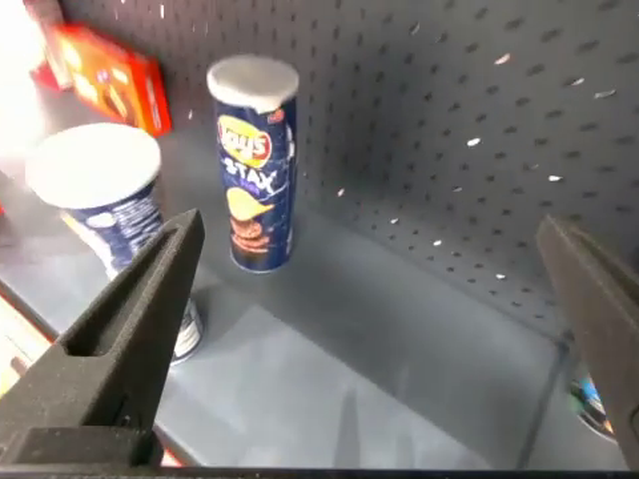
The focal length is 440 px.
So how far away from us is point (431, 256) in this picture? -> ~19.4 inches
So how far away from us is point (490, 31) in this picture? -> ~13.3 inches
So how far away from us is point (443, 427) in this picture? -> ~14.7 inches
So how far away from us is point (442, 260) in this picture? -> ~19.1 inches
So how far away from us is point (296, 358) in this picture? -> ~16.4 inches
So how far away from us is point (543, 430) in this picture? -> ~14.6 inches
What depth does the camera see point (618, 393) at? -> ~3.4 inches
